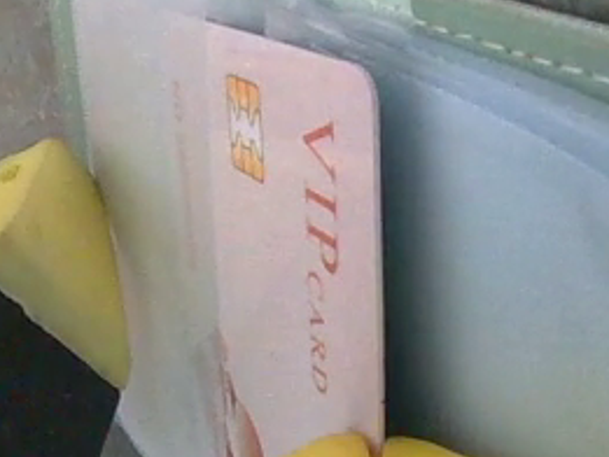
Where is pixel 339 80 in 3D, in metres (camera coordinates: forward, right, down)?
(0.089, 0.003, -0.015)

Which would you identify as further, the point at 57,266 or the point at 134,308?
the point at 134,308

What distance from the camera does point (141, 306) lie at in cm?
15.9

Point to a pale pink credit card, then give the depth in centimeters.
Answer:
[304, 220], 10.1 centimeters

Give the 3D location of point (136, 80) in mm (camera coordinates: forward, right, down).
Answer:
(144, -26, -23)

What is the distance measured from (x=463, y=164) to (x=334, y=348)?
28mm

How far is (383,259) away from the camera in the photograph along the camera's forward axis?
98 mm

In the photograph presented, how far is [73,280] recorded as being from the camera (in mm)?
142

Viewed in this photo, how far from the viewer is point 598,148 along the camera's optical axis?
0.229 feet

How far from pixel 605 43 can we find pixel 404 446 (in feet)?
0.14

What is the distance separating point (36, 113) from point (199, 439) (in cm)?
10.2

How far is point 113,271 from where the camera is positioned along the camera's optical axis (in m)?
0.15

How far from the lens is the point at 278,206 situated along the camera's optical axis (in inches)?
4.20

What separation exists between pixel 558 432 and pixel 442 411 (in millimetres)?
17

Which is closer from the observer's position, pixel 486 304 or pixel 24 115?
pixel 486 304

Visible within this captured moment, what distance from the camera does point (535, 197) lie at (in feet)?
0.25

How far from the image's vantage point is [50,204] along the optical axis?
0.475 feet

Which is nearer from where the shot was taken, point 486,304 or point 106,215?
point 486,304
